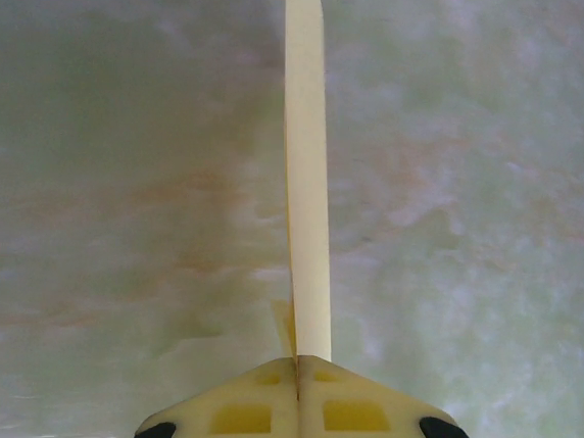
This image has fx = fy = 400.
1. How much distance lies between point x=472, y=204 and point x=421, y=33, point to point?
[A] 11.1 inches
[B] 6.9 inches
[C] 4.3 inches
[D] 17.7 inches
[C]
2. between point x=445, y=406 and point x=276, y=122 which is further from camera
[A] point x=445, y=406
[B] point x=276, y=122
[A]
3. Identify whichever of point x=91, y=378 and point x=472, y=204 lies farther from the camera.
[A] point x=91, y=378
[B] point x=472, y=204
[B]
